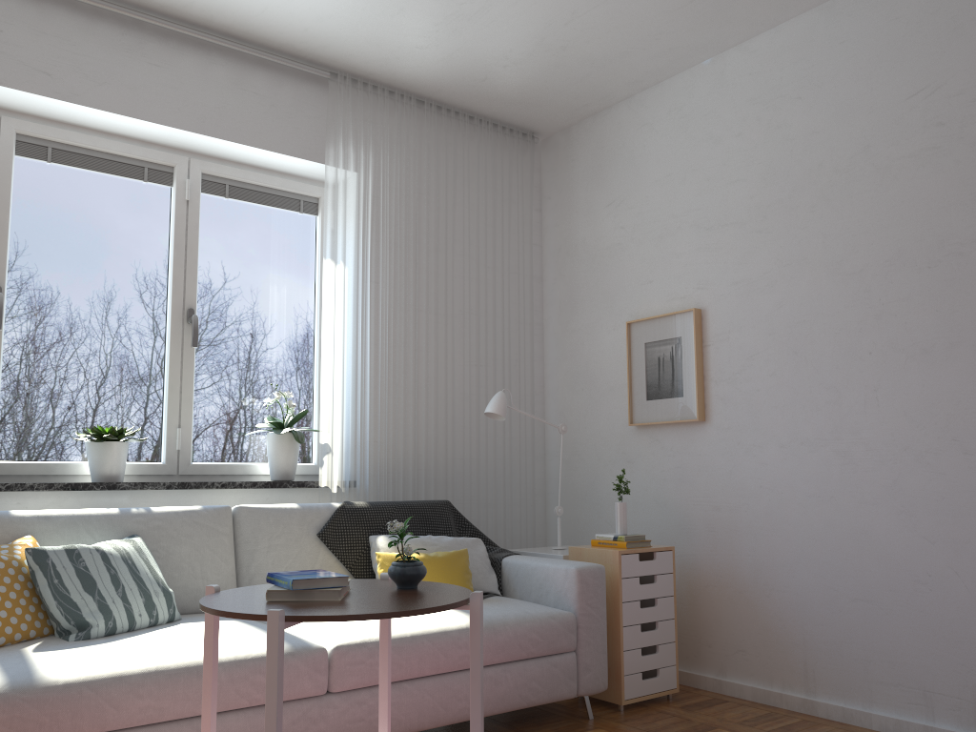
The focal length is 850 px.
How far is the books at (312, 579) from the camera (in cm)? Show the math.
Opposite edges: (266, 581), (348, 578)
Actual size ≈ 18.9 cm
Size in pixels = sqrt((348 - 266)^2 + (581 - 578)^2) = 82 px
Distance = focal length * actual size / size in pixels = 850 * 18.9 / 82 = 195.9 cm
